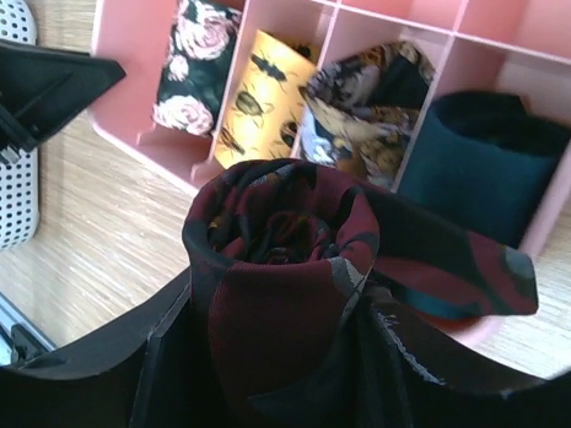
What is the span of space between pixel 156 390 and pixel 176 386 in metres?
0.014

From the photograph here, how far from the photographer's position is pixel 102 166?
49.4 cm

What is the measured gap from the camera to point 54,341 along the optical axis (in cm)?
61.2

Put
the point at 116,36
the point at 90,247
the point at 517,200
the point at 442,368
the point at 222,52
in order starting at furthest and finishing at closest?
1. the point at 90,247
2. the point at 116,36
3. the point at 222,52
4. the point at 517,200
5. the point at 442,368

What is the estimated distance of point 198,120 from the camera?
27.5cm

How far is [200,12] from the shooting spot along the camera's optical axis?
25.7 centimetres

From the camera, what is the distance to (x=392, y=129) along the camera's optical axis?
203mm

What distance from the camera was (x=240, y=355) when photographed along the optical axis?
0.098m

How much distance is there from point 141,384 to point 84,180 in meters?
0.500

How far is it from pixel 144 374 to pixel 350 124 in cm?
15.4

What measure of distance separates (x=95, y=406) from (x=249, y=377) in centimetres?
5.3

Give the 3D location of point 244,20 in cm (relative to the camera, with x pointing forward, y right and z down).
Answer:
(25.3, -2.1, -10.3)

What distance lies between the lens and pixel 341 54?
0.756 ft

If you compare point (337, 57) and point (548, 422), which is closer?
point (548, 422)

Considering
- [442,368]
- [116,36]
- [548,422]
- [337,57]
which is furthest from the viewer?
[116,36]

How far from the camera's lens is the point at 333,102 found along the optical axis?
21.6 centimetres

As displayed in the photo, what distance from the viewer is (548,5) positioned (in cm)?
22.5

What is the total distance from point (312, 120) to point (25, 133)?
19.9cm

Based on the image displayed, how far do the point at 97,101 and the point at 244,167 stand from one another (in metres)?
0.240

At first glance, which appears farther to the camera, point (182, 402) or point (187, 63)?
point (187, 63)

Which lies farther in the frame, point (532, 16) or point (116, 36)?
point (116, 36)

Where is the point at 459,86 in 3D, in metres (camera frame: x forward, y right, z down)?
(0.213, 0.077, -0.057)

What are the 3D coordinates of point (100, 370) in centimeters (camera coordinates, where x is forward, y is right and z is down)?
(6.2, -2.4, 2.0)
